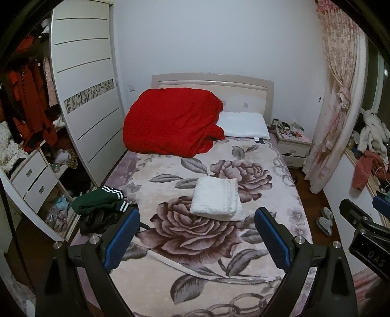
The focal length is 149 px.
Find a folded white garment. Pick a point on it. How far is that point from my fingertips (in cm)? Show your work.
Where the fingertips would meet: at (194, 203), depth ≈ 13.1 cm
Folded white garment: at (216, 199), depth ≈ 64.4 cm
Forward = object depth - fingertip depth = 64.4 - 13.1 = 51.3 cm
Right of the fingertips ≈ 9.5 cm
Down from the fingertips ≈ 12.1 cm
Total distance = √(forward² + right² + down²) = √(51.3² + 9.5² + 12.1²) = 53.6 cm
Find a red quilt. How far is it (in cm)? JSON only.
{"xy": [171, 121], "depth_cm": 102.6}
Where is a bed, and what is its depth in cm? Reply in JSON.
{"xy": [252, 266], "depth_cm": 45.3}
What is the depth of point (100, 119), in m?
1.20
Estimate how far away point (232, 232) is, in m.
0.59
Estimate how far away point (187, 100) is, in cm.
109.6
